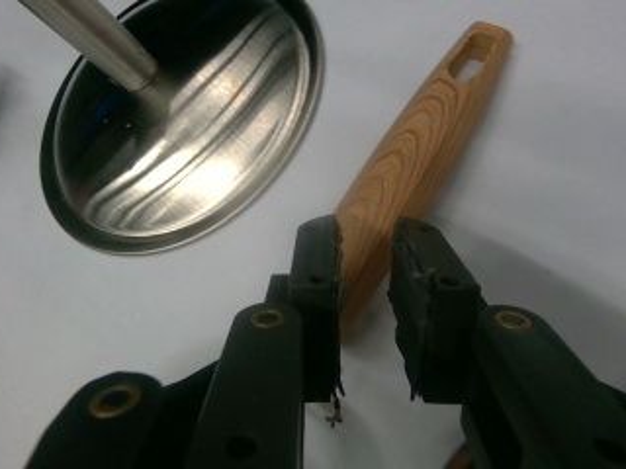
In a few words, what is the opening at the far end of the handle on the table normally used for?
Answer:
Hanging it up
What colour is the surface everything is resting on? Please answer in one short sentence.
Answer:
The surface is white.
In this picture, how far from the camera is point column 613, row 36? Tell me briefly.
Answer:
I'd say 5.3 inches.
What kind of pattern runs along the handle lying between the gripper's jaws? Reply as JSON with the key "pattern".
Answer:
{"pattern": "wood grain"}
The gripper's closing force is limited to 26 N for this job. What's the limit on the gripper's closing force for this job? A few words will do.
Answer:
26 N
